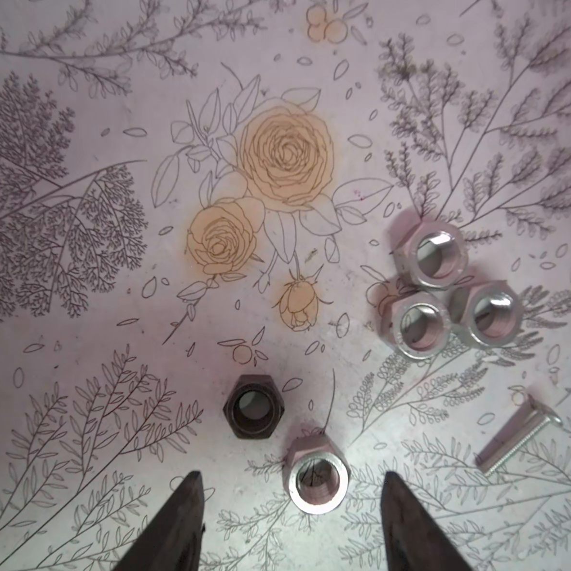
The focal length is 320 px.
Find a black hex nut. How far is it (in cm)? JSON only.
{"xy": [254, 412], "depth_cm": 12.6}
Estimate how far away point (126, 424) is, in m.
0.124
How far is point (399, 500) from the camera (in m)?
0.082
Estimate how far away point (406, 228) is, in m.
0.131
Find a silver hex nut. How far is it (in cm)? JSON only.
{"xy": [318, 481], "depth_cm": 13.0}
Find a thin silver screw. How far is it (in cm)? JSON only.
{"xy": [518, 442], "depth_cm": 13.1}
